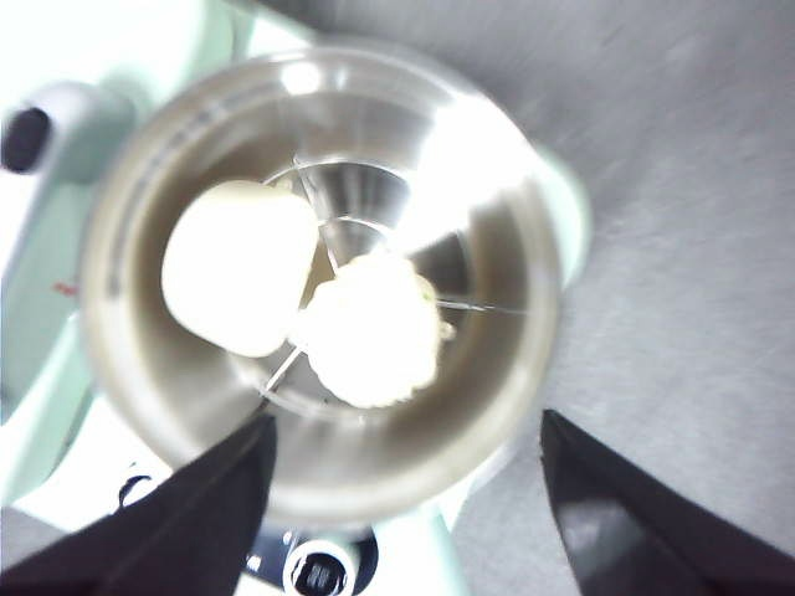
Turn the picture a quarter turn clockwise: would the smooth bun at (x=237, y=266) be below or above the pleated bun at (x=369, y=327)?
above
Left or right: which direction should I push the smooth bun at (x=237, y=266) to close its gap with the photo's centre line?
right
